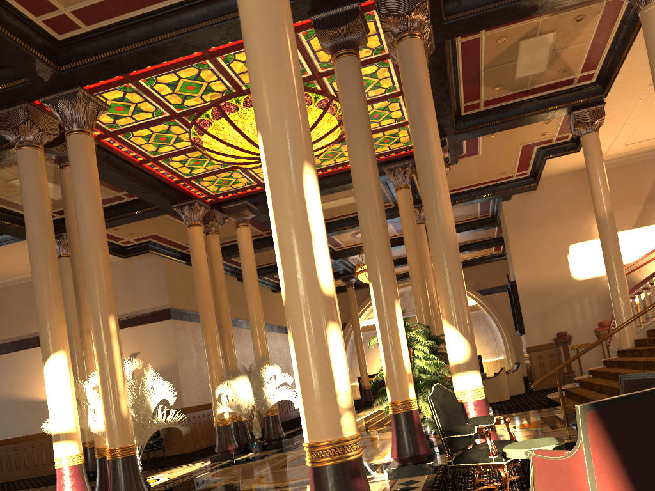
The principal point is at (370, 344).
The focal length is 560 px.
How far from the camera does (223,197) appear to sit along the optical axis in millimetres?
13476

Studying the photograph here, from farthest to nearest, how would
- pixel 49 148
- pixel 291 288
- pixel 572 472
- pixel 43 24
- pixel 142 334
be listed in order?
pixel 142 334 > pixel 49 148 > pixel 43 24 > pixel 291 288 > pixel 572 472

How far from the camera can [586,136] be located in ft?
37.3

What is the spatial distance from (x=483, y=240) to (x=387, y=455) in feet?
55.0

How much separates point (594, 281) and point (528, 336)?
251 cm

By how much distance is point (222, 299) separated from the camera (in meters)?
13.3

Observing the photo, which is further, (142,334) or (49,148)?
(142,334)

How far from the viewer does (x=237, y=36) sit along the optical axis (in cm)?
716

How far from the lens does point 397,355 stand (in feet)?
22.4

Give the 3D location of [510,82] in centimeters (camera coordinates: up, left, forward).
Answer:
(486, -250, 1029)

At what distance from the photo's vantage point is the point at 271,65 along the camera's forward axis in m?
3.56

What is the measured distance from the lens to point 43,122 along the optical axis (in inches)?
316

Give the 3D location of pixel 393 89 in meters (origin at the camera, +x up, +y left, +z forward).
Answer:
(4.49, -0.33, 9.76)

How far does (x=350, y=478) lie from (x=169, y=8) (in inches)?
256

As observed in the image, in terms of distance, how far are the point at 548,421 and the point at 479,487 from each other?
186 inches

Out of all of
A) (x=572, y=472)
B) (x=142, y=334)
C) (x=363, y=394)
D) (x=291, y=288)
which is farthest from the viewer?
(x=363, y=394)

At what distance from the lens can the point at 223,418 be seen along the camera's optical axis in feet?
40.6

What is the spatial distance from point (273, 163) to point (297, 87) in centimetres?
55

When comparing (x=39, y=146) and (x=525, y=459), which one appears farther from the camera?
(x=39, y=146)

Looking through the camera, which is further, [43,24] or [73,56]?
[73,56]

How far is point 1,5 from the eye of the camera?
6.31 metres

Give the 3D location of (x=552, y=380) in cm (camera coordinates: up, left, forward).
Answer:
(-109, -546, 1674)

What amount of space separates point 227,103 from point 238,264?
466 inches
